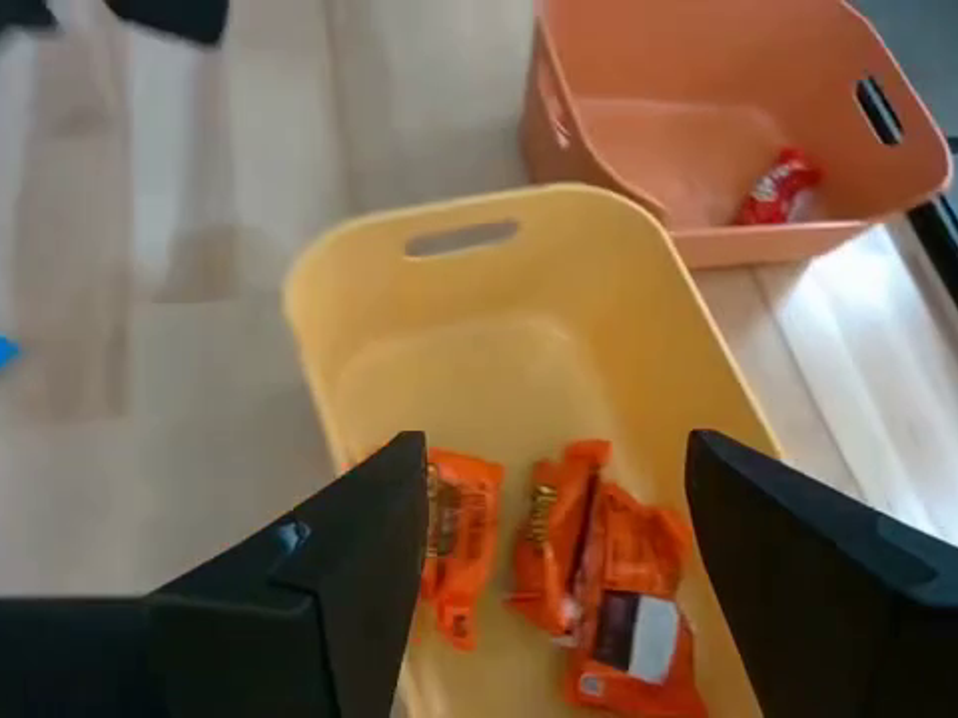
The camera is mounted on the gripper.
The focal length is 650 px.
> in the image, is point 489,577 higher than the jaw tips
no
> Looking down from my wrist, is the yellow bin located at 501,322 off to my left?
yes
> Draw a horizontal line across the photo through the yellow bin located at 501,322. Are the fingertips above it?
no
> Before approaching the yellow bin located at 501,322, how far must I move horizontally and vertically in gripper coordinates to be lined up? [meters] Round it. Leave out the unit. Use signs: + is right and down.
-0.02, 0.04
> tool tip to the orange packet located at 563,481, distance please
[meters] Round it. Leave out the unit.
0.15
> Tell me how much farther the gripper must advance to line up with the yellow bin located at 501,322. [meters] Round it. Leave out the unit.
0.19
